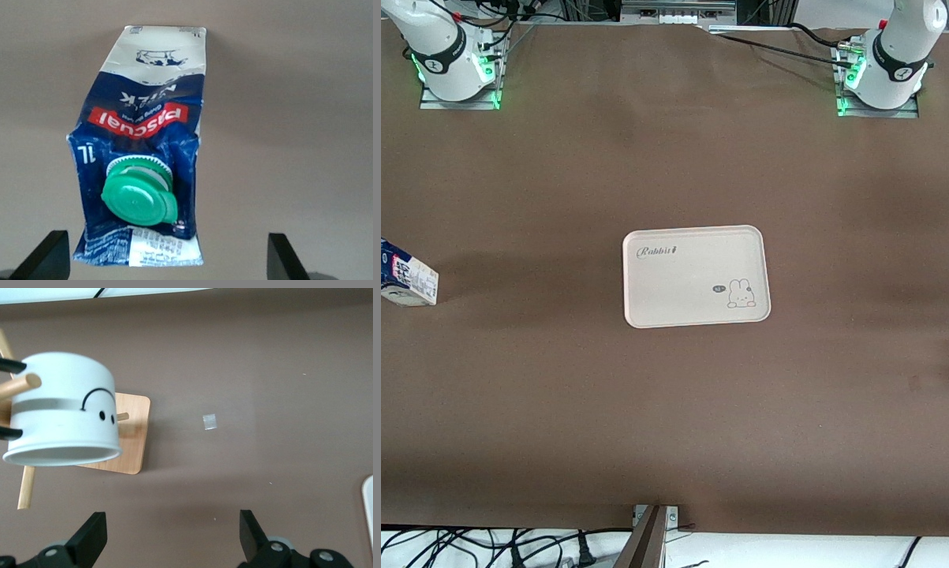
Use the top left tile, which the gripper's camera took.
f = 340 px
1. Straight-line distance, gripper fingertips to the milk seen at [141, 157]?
approximately 1.9 inches
